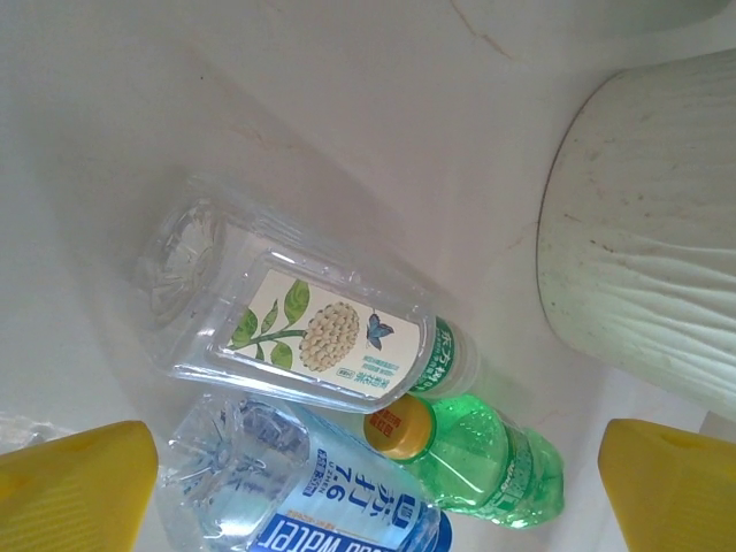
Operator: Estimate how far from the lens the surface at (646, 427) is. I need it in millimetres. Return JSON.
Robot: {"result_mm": 84}
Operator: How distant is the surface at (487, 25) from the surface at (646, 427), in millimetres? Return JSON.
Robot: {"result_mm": 215}
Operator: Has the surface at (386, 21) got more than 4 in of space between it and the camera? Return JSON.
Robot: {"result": true}
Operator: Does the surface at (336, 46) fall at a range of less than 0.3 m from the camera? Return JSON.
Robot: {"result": true}
